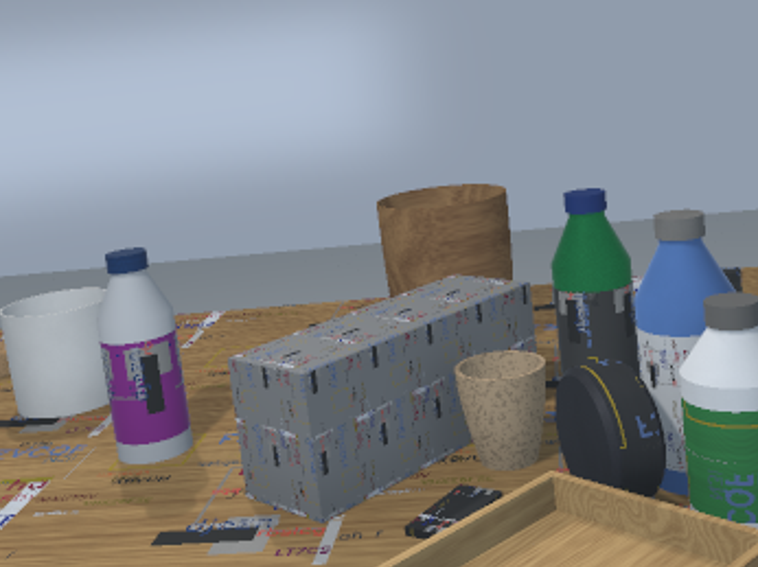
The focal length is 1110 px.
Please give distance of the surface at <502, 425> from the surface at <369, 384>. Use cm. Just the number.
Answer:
9.2
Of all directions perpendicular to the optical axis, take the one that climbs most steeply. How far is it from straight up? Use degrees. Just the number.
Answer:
13
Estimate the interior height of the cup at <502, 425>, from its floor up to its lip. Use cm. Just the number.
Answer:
6.2
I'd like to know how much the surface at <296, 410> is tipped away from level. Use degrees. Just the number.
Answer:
89
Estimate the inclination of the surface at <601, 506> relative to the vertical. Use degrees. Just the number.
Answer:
0
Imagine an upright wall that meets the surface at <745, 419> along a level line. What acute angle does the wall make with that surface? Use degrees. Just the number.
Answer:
0
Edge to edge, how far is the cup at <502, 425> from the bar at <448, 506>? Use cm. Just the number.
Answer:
3.5
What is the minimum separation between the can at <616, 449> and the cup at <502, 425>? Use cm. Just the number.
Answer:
2.4
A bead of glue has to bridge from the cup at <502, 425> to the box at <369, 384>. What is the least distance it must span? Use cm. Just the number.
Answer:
1.0
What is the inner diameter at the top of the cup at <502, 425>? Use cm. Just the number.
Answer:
5.5
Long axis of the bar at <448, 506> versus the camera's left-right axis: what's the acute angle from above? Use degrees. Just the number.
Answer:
54
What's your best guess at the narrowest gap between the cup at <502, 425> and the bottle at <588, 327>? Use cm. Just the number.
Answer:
4.4
